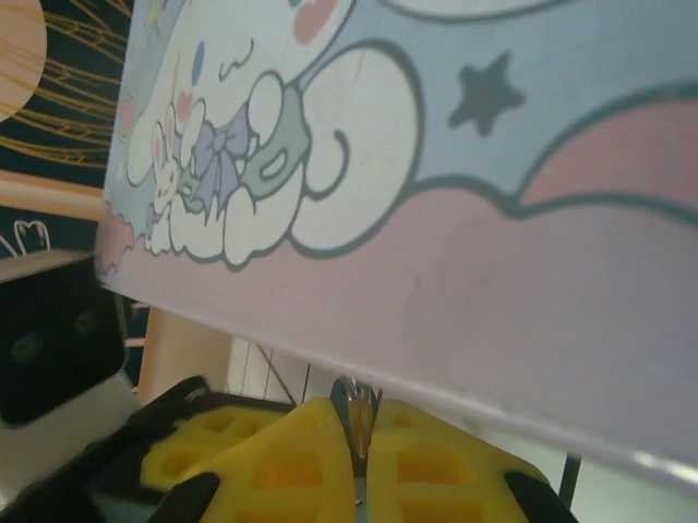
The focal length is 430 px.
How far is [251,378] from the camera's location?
452 mm

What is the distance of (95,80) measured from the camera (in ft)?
1.802

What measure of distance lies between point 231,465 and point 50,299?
9.5cm

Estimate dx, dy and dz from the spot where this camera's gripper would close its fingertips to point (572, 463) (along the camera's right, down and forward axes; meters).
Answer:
(0.054, 0.015, 0.014)

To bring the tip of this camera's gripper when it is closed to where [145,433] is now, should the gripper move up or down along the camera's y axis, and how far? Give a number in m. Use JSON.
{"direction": "down", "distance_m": 0.020}

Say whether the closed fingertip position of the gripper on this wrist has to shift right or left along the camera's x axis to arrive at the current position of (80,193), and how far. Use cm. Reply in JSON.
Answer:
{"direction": "left", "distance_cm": 35.4}

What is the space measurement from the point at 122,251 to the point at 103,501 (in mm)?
68

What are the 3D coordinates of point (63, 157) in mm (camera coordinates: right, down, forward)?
(-366, -140, 548)

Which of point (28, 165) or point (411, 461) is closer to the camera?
point (411, 461)

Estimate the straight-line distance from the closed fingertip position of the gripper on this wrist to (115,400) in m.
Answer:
0.108

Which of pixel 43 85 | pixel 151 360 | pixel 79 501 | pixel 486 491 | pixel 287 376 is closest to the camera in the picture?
pixel 486 491

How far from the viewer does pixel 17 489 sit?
126mm

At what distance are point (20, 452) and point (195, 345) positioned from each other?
51.8cm

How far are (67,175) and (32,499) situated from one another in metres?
0.549

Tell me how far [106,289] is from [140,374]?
539 mm

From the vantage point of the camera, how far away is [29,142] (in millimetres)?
533

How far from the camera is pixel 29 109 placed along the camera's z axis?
52.9 cm

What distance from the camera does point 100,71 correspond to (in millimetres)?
551

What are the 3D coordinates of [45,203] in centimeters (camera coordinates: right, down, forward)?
(-38.9, -8.1, 54.7)

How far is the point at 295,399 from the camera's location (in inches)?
12.25

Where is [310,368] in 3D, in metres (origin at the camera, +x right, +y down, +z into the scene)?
(-0.026, 0.069, 0.291)

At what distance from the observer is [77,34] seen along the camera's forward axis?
1.759 feet

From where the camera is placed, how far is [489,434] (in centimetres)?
13.4

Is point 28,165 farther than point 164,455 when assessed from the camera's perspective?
Yes

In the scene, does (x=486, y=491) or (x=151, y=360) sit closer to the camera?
(x=486, y=491)

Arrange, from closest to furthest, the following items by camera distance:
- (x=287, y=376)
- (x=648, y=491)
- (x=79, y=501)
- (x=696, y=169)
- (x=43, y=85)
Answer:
(x=696, y=169)
(x=648, y=491)
(x=79, y=501)
(x=287, y=376)
(x=43, y=85)

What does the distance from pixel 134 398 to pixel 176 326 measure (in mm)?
485
